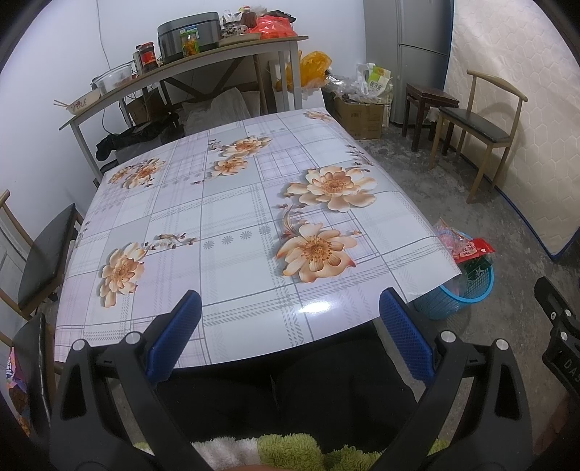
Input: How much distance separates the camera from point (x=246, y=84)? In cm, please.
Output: About 130 cm
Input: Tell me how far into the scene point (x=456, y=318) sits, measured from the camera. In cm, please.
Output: About 55 cm
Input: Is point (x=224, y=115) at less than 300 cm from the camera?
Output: Yes
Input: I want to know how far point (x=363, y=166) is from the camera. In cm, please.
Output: About 36 cm
